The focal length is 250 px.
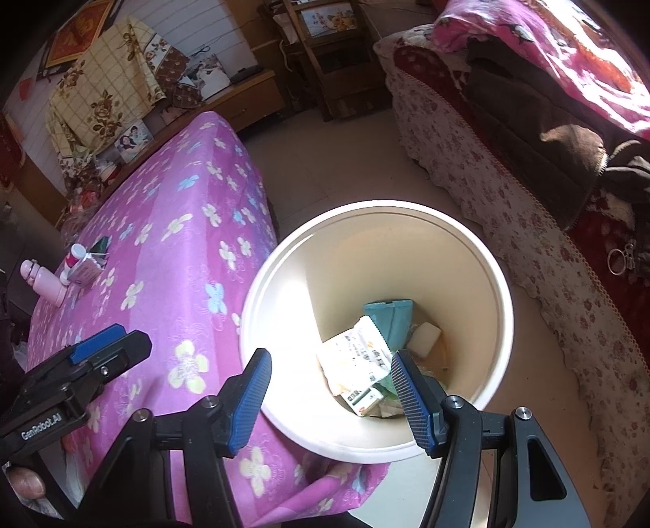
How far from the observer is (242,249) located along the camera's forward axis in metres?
0.349

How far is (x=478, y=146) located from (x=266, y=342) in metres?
0.506

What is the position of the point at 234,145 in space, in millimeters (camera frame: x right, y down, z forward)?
(-244, -364, 534)

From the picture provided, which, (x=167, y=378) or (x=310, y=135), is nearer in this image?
(x=167, y=378)

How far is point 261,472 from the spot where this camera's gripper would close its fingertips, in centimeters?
12.0

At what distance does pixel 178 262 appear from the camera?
0.203 meters

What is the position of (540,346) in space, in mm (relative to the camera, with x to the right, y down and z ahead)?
(491, 139, 415)

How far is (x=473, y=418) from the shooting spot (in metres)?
0.062

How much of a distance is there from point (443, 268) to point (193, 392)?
11.11 inches

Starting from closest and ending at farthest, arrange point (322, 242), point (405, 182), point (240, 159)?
point (322, 242), point (240, 159), point (405, 182)

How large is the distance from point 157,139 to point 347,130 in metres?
1.106

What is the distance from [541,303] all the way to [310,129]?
4.322 feet

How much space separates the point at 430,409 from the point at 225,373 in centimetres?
16.5

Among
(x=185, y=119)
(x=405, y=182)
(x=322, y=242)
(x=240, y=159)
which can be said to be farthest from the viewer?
(x=185, y=119)

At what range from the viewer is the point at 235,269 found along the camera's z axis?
0.977 feet

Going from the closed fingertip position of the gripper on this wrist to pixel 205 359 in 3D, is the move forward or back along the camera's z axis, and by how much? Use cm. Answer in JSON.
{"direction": "forward", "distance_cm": 3.7}

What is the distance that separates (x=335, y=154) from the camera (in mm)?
970

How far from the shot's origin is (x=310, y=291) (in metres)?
0.342

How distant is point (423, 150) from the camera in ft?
2.146

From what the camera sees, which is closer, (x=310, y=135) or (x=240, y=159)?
(x=240, y=159)

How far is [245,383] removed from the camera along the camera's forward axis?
0.286 ft

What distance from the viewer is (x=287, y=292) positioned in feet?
1.003

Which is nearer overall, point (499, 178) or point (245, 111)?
point (499, 178)

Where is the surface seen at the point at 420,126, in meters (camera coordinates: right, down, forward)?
(0.259, -0.454, 0.569)

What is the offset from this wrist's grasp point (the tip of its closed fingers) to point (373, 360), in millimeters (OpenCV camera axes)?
(56, 59, 184)

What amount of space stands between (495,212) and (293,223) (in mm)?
624

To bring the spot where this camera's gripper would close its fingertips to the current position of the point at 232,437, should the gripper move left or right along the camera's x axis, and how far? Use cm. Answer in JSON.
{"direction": "left", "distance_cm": 3.1}
